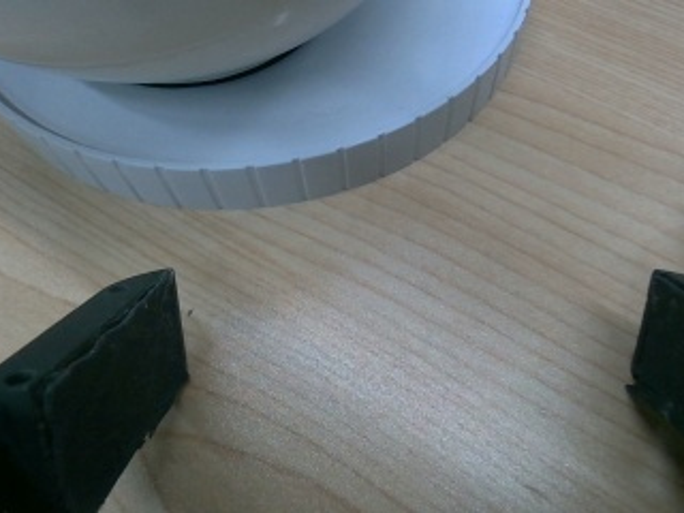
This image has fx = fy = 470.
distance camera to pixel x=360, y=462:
86mm.
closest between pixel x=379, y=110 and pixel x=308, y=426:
Pixel x=308, y=426.
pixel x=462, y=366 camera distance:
93mm.
